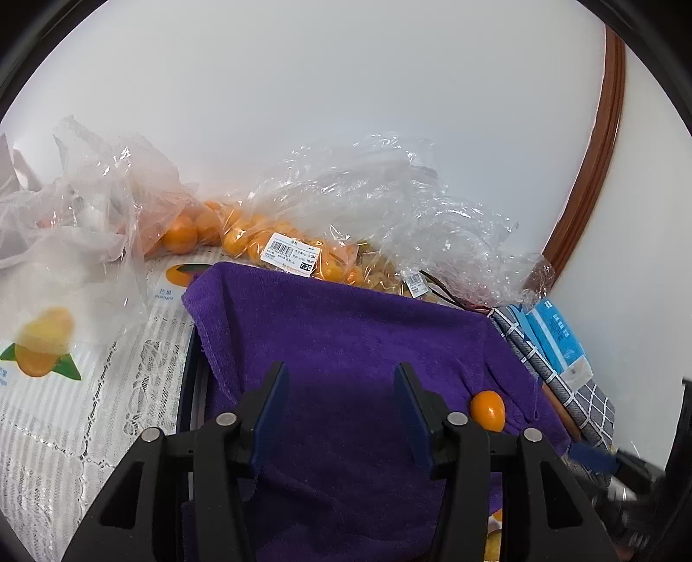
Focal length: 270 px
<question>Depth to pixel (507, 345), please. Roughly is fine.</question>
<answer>roughly 28 cm</answer>
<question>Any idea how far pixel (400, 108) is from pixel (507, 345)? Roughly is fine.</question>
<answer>roughly 35 cm</answer>
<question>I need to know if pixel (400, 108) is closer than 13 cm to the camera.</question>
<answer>nope</answer>
